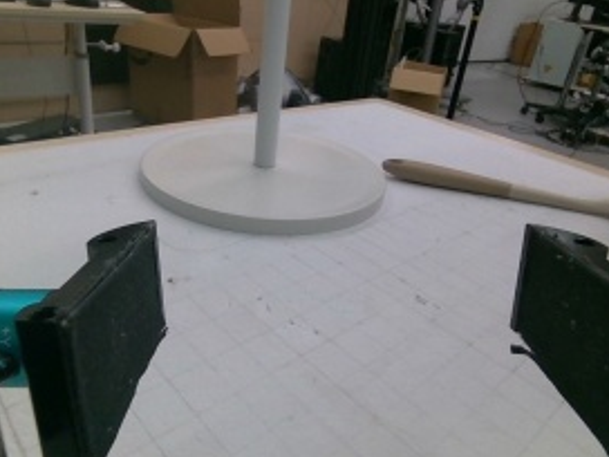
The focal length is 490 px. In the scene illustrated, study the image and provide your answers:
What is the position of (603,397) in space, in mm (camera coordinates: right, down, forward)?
(49, 28, 80)

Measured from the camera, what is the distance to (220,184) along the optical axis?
1.235ft

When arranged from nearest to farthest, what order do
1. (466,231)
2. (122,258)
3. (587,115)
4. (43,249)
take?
(122,258) < (43,249) < (466,231) < (587,115)

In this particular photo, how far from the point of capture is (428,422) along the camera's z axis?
211 mm

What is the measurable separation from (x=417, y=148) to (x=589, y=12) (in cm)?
373.7

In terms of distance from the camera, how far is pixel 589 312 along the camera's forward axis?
83 millimetres

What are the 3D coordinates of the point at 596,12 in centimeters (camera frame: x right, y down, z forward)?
(199.5, -147.9, 335.6)

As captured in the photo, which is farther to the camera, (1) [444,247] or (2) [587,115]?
(2) [587,115]

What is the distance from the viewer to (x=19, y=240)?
0.30 meters

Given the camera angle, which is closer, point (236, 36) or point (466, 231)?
point (466, 231)

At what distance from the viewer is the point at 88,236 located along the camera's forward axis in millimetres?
311

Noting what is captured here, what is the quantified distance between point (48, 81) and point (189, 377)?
1933mm

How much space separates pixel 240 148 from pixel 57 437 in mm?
398

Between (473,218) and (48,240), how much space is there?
1.046ft

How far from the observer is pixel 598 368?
0.08m

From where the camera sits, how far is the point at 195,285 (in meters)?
0.28

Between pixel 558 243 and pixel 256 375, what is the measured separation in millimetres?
162

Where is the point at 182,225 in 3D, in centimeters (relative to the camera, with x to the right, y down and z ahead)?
(-8.6, -0.2, 33.9)

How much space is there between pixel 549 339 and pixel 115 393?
81mm

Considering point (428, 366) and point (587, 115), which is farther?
point (587, 115)

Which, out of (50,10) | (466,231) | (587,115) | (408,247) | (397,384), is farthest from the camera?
(587,115)

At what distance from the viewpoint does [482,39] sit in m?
4.97

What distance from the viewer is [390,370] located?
236 mm
